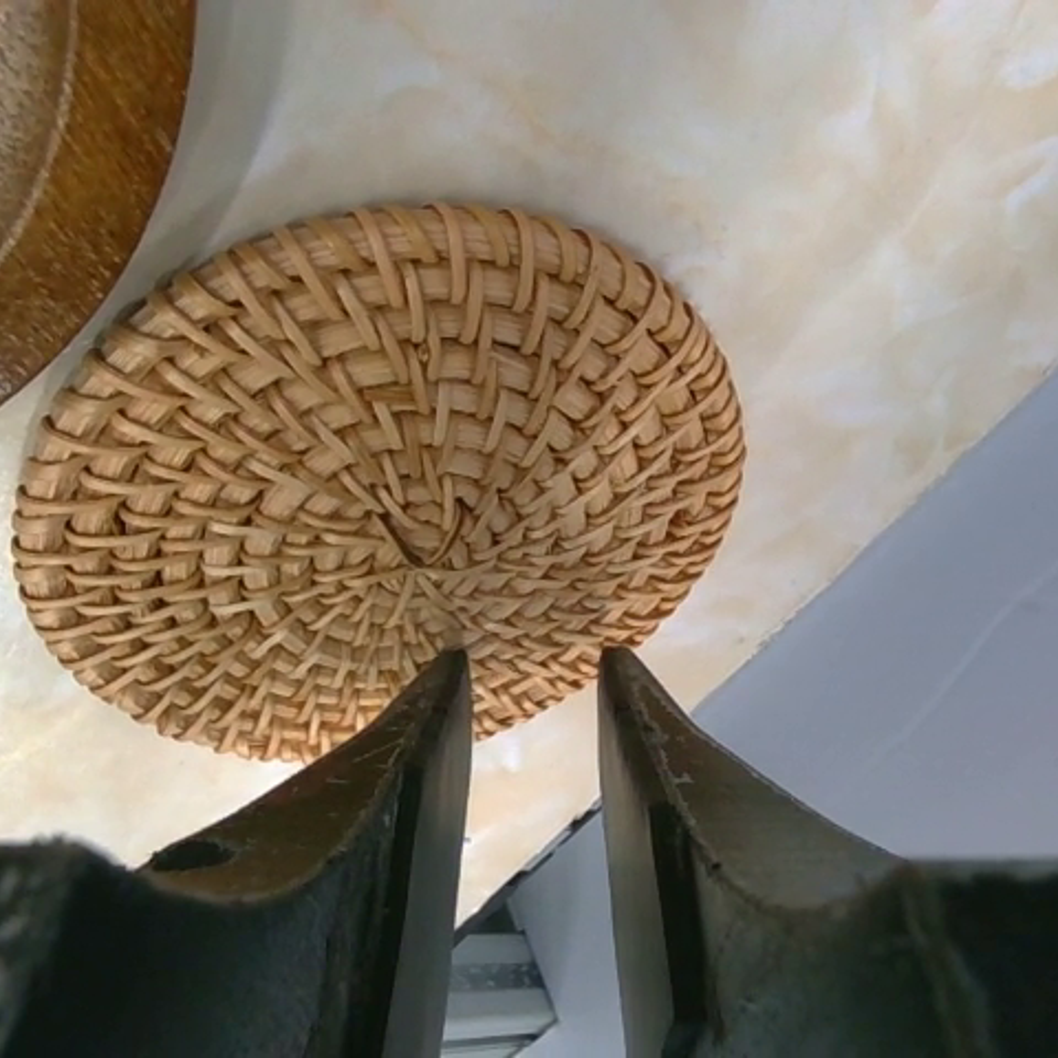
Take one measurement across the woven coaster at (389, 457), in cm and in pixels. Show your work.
Real span ~ 9.2 cm
Opposite edges: (16, 528), (739, 429)
Apparent span = sqrt((739 - 16)**2 + (528 - 429)**2) = 730 px
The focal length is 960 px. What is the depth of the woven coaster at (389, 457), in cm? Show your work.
Distance from the camera = focal length * real span / apparent span = 960 * 9.2 / 730 = 12.1 cm
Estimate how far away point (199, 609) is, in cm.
12.6
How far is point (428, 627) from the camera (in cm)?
14.3
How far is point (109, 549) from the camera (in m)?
0.114
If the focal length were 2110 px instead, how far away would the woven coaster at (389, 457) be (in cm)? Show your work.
Distance from the camera = focal length * real span / apparent span = 2110 * 9.2 / 730 = 26.6 cm
